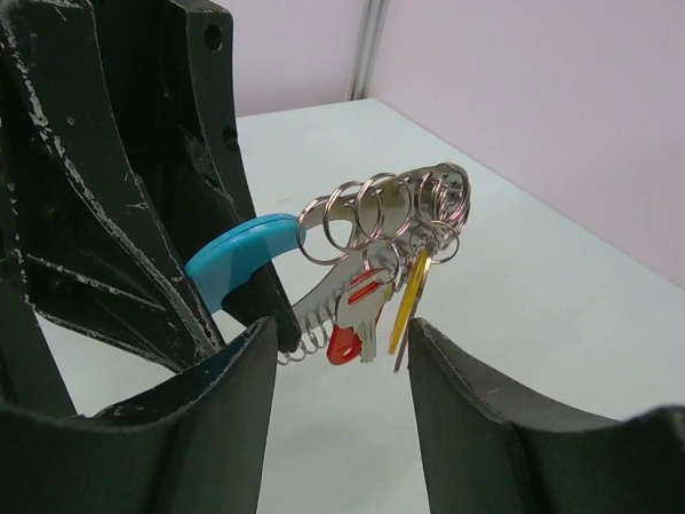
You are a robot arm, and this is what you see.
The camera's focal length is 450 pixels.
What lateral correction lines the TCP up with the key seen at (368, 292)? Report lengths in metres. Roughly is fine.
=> It's 0.01 m right.
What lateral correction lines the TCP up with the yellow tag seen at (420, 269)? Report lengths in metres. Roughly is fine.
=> It's 0.03 m right.
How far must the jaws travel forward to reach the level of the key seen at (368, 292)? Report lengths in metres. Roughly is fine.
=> Something like 0.02 m.
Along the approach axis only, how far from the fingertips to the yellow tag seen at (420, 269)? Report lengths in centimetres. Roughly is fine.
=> 3 cm in the pointing direction.
